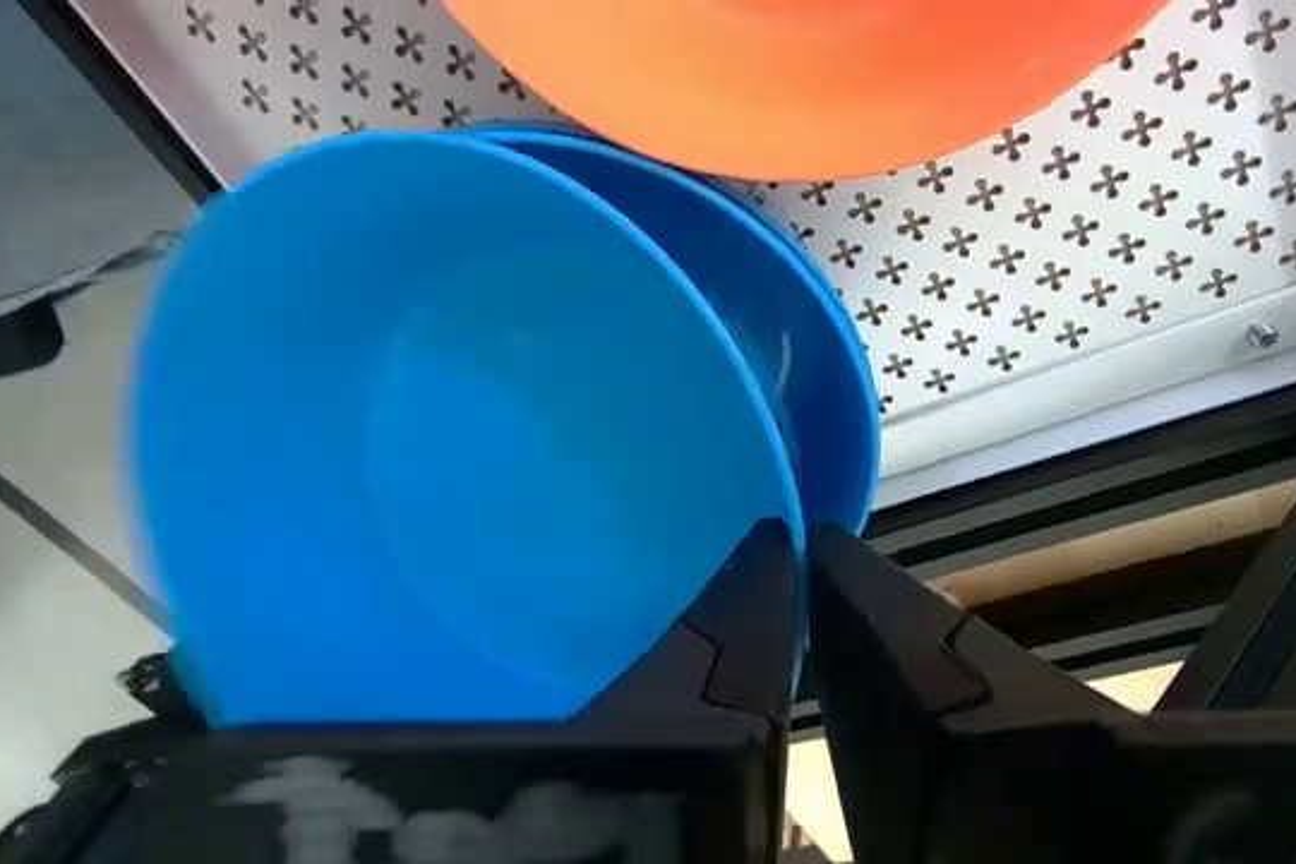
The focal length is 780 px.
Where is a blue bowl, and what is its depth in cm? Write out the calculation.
Position in the image: (762, 284)
Edge pixels: (583, 132), (877, 467)
Size in the image = sqrt((877 - 583)^2 + (467 - 132)^2) = 446 px
True size: about 7.6 cm
Distance = focal length * true size / size in the image = 780 * 7.6 / 446 = 13.3 cm
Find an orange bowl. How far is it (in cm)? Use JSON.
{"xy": [747, 87], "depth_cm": 12.6}
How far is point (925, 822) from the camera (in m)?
0.064
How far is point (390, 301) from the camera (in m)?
0.139
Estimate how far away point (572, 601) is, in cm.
15.5
